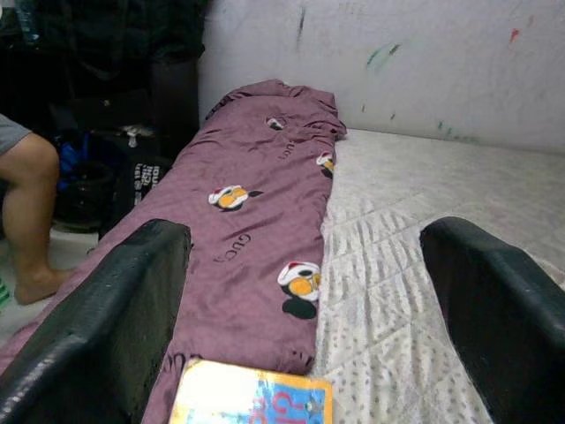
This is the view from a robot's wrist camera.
is the camera less than 20cm away from the book at x=252, y=397
Answer yes or no. No
Along the viewing direction, how far away is the spot at pixel x=444, y=283? Tell me briefly. Roughly 9.2cm from the viewpoint.
From where the camera stands, is the spot at pixel x=324, y=255 or the spot at pixel x=353, y=142 closer? Tell me briefly. Closer: the spot at pixel x=324, y=255
Give the depth of the spot at pixel x=129, y=143 relative to the camera. Tell me briefly. It's about 122.3cm away.
Compute the norm of the vector from the book at x=252, y=397 to the spot at pixel x=444, y=283. Tell me briefly. That's roughly 39.7cm.
Tell me the distance from the viewpoint to the spot at pixel x=251, y=105. Tell me briefly. Somewhere near 127.2cm.
